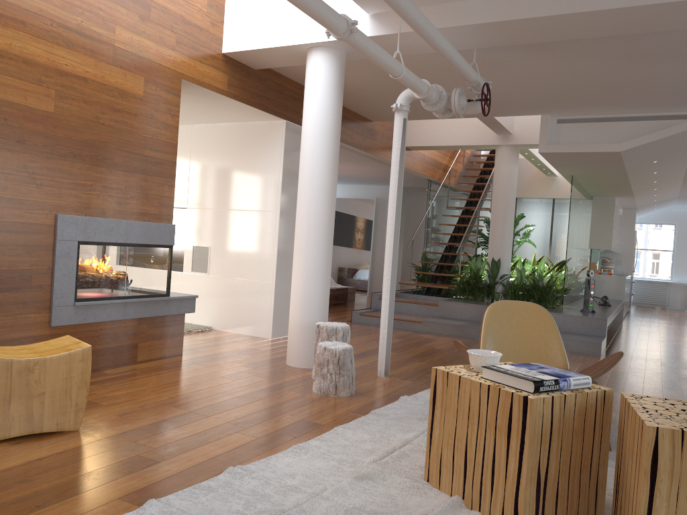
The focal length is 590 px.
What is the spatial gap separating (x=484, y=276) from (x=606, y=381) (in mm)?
4290

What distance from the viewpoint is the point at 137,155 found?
14.6 ft

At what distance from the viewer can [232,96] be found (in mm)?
5358

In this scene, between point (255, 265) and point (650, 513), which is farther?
point (255, 265)

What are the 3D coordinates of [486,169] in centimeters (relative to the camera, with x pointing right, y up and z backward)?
(272, 168, -1131)

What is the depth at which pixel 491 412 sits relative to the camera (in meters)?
2.30

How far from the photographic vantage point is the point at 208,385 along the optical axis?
161 inches

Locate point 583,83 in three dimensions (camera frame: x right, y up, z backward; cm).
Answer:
(227, 165, -562)

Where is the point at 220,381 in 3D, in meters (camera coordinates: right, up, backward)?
(-0.87, -0.88, -4.20)

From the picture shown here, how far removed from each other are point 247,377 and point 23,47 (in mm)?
2609

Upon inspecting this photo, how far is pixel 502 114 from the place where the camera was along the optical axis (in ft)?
23.2

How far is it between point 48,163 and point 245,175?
8.91 feet

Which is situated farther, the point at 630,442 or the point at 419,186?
the point at 419,186

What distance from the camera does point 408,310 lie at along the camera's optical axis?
27.0 ft

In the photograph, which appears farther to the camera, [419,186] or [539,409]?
[419,186]

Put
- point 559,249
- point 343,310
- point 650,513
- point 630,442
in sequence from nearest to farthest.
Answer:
1. point 650,513
2. point 630,442
3. point 343,310
4. point 559,249

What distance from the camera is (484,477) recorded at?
2313 millimetres

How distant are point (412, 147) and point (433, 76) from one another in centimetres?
330

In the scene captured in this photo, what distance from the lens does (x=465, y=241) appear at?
1008 cm

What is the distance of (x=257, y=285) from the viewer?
6.28m

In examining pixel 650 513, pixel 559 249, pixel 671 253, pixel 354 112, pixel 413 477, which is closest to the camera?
pixel 650 513

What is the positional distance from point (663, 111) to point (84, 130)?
5.79m

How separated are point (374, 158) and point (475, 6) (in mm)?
4368
